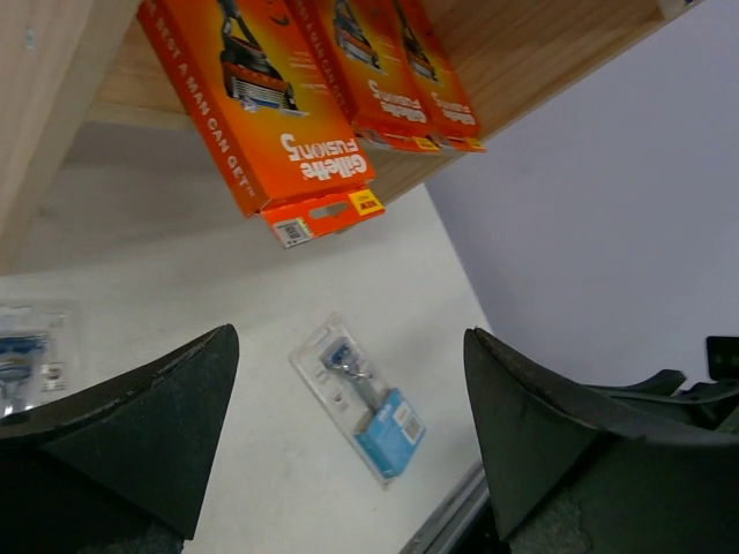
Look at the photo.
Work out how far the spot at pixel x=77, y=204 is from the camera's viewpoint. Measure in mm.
Its depth is about 395 mm.
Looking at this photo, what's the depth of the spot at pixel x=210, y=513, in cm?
Depth: 38.0 cm.
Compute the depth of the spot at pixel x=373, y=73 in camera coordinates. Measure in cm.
The depth is 35.5 cm.
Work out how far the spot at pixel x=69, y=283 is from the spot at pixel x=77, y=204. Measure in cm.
Close to 7.5 cm.
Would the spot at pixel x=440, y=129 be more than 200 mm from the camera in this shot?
yep
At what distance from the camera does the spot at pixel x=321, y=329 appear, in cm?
That's 54.0 cm.
